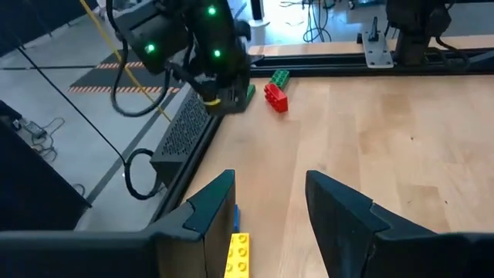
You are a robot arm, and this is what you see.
With this view, which vertical direction should the gripper go to avoid bumping into the yellow block located at 239,252?
up

gripper left or right of the red block located at 275,96?
left

is the yellow block located at 239,252 sitting to the left of the fingers? (Y/N)
Y

fingertips past the yellow block located at 239,252 after moving the gripper 30 cm forward? (Y/N)
Y

With the red block located at 275,96 as the destination, does the yellow block located at 239,252 travel closer to the camera or farther from the camera?
farther

Compared to the red block located at 275,96, is the yellow block located at 239,252 down or up on screen?
down

